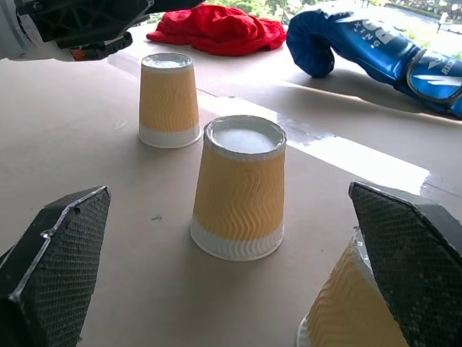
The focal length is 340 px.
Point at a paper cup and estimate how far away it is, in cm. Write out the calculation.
Location: (167, 107)
Opposite edges: (170, 53), (170, 147)
Apparent span = 147 − 53 = 94 px
Physical span ≈ 10.0 cm
Depth = focal length × physical span ÷ apparent span = 340 × 10.0 ÷ 94 = 36.2 cm
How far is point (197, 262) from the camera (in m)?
0.228
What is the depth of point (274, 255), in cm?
22.9
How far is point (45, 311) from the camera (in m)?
0.064
